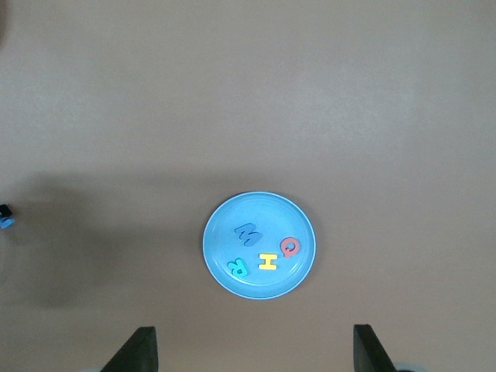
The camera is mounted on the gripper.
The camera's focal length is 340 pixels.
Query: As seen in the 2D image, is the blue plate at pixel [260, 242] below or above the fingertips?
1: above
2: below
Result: 1
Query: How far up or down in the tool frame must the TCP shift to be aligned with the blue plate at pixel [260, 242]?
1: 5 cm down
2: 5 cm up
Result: 1
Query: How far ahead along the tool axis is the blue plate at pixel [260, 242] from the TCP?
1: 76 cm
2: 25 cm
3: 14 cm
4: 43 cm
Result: 4
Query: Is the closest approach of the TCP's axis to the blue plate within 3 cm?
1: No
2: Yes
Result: 1
